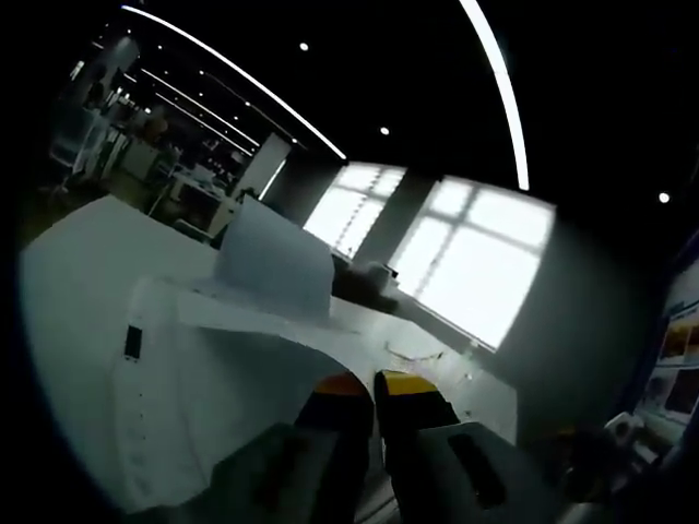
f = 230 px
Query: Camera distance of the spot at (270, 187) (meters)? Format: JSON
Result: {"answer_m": 5.528}
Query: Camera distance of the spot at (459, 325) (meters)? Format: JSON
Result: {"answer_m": 2.317}
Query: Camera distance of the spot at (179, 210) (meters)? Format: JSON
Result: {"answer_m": 2.646}
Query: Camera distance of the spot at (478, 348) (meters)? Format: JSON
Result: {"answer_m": 2.097}
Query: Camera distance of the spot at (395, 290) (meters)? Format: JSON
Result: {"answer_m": 2.686}
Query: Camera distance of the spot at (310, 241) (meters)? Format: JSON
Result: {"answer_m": 0.414}
